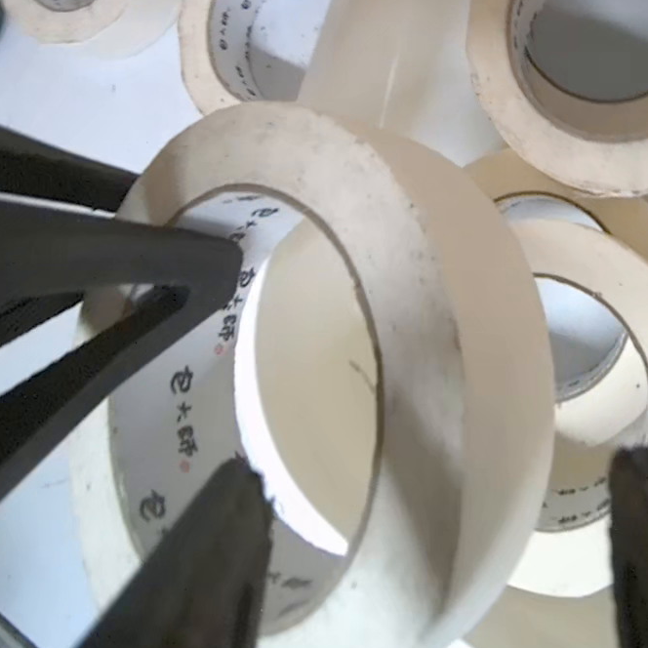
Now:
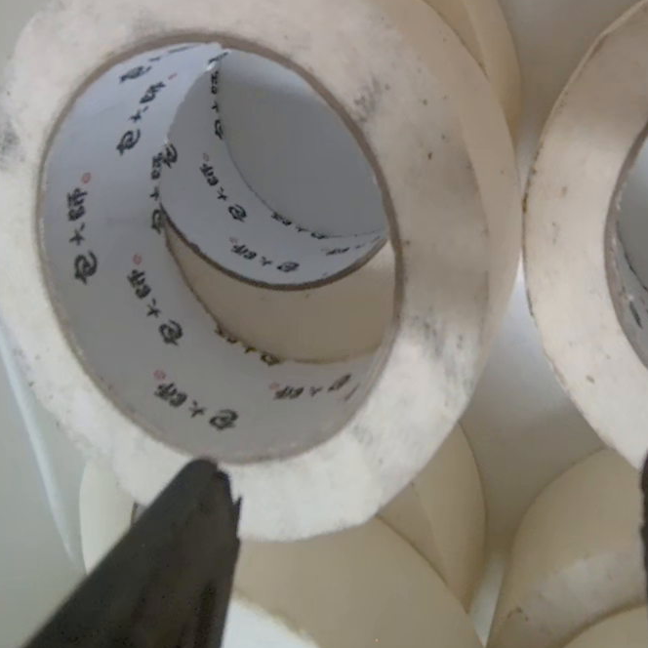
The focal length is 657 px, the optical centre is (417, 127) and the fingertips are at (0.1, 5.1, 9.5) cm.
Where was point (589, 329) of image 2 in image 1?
out of view
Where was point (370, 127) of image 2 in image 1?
out of view
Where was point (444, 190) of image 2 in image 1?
out of view
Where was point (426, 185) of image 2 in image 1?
out of view
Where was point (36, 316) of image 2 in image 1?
[495, 54]
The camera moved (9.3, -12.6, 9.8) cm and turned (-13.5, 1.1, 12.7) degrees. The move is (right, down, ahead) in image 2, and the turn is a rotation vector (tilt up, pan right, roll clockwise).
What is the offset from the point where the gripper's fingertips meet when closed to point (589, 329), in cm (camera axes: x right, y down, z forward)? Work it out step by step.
In image 1: out of view, so can't triangulate
Estimated depth ≈ 14.1 cm
Right of the camera ≈ 3.7 cm
Down from the camera ≈ 4.1 cm
From the fingertips = (right, down, depth) − fingertips = (3.7, 4.1, 14.1) − (0.1, 5.1, 9.5) = (3.6, -1.0, 4.6) cm
Between the fingers? no
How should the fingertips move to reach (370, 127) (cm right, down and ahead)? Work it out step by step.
In image 1: out of view, so can't triangulate
Estimated depth ≈ 11.3 cm
Right of the camera = (x − centre x) × depth / focal length = (370 − 417) × 11.3 / 657 = -0.8 cm
Down from the camera = (y − centre y) × depth / focal length = (127 − 127) × 11.3 / 657 = 0.0 cm
From the fingertips = (right, down, depth) − fingertips = (-0.8, 0.0, 11.3) − (0.1, 5.1, 9.5) = (-0.9, -5.1, 1.8) cm
Between the fingers? no
